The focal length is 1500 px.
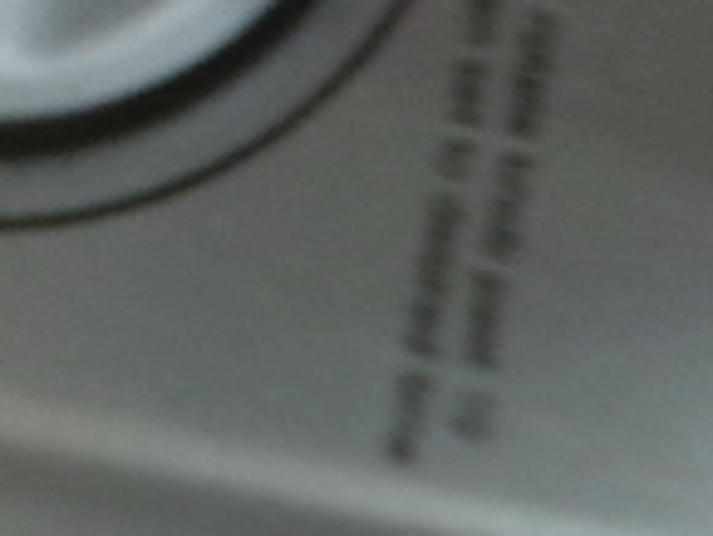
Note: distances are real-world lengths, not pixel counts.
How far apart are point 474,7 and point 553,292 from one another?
0.013 meters

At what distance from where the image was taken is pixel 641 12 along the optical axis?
6.4cm

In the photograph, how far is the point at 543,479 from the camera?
0.062 meters

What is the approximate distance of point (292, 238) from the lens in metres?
0.063

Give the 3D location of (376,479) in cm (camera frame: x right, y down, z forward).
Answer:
(0.1, 0.9, 6.2)

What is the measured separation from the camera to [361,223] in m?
0.063

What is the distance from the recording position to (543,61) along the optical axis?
0.210 feet

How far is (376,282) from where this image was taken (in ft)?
0.207

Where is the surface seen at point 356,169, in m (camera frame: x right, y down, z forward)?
(0.000, -0.004, 0.064)

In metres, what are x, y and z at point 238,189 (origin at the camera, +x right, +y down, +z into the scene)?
(-0.005, -0.003, 0.064)

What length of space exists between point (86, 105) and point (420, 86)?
0.046 ft

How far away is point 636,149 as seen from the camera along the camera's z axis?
63 millimetres

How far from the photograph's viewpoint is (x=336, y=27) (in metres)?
0.065

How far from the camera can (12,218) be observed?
6.4 centimetres

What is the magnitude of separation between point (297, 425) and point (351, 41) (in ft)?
0.054
